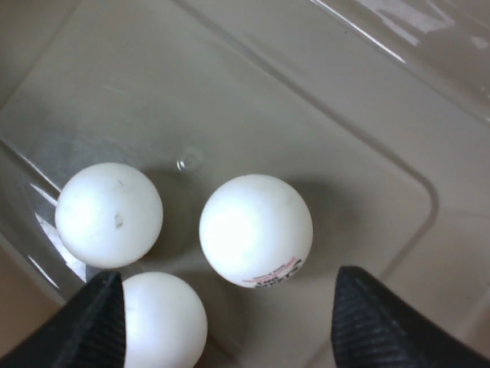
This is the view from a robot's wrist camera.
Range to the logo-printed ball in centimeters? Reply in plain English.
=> 16.9 cm from the camera.
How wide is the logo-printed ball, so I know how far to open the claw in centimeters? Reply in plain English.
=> Roughly 3.8 cm.
